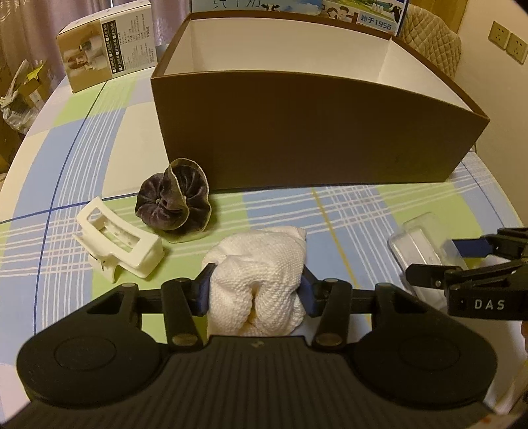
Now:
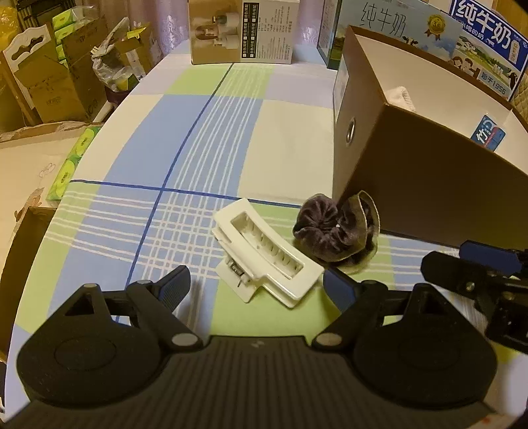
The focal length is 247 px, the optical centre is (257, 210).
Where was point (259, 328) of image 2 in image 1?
hidden
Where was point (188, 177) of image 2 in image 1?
[67, 193]
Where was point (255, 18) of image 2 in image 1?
[115, 34]
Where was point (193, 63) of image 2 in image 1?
[73, 92]
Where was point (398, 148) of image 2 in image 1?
[185, 109]
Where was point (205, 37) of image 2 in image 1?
[77, 65]
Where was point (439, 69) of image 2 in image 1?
[292, 23]
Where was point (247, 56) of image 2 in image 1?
[117, 70]
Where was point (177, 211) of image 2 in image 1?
[61, 224]
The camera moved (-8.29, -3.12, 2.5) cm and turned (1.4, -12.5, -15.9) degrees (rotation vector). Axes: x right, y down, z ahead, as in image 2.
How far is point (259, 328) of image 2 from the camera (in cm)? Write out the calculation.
In image 1: hidden, so can't triangulate
Depth by eye ≈ 15.8 cm
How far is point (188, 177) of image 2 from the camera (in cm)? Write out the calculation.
In image 1: (67, 193)
Lens distortion: too large to triangulate
Depth by eye ≈ 23.2 cm
